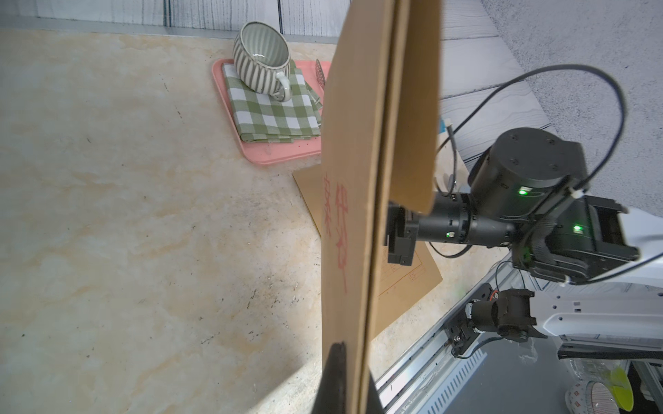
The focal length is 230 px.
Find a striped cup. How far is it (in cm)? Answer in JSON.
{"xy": [261, 52], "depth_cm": 43.4}
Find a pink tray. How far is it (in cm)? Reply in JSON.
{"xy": [261, 153], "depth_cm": 43.6}
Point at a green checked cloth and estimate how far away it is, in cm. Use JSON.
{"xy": [268, 119], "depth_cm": 44.9}
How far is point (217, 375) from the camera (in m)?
0.318
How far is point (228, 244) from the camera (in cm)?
37.1
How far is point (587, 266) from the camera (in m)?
0.221
